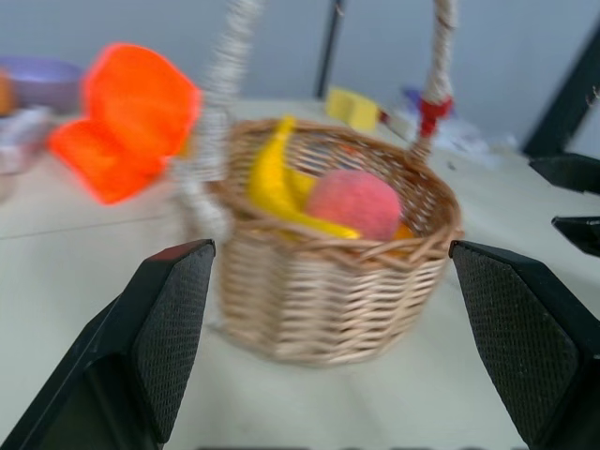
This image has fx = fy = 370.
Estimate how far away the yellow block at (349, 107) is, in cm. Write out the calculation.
True size ~ 11.8 cm
Opposite edges: (327, 96), (377, 122)
Size in the image = sqrt((377 - 327)**2 + (122 - 96)**2) = 56 px
Distance = focal length * true size / size in the image = 370 * 11.8 / 56 = 78.0 cm
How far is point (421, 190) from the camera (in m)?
0.309
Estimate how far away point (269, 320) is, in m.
0.231
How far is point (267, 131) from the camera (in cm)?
33.5
